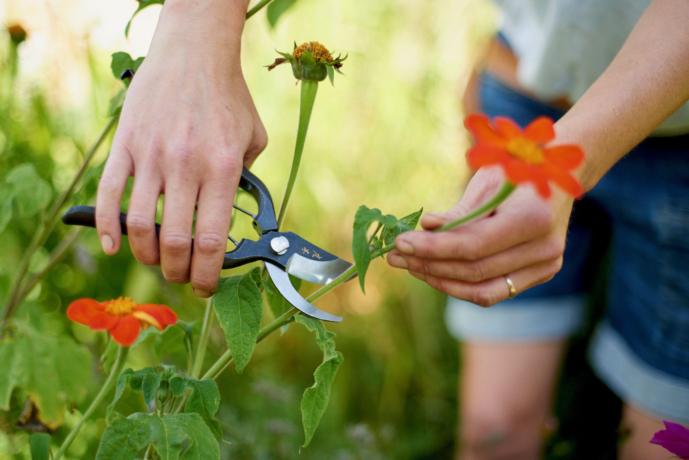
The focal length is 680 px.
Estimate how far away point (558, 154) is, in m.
0.350
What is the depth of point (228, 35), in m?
0.455
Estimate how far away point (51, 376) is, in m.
0.539
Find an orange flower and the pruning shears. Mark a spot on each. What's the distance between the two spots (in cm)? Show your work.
Orange flower: at (525, 152), depth ~ 35.3 cm
Pruning shears: at (262, 248), depth ~ 46.7 cm
Offset across the image ~ 15.9 cm
Depth offset = 46.7 - 35.3 = 11.4 cm
Distance = sqrt(offset across the image**2 + depth offset**2) = sqrt(15.9**2 + 11.4**2) = 19.6 cm
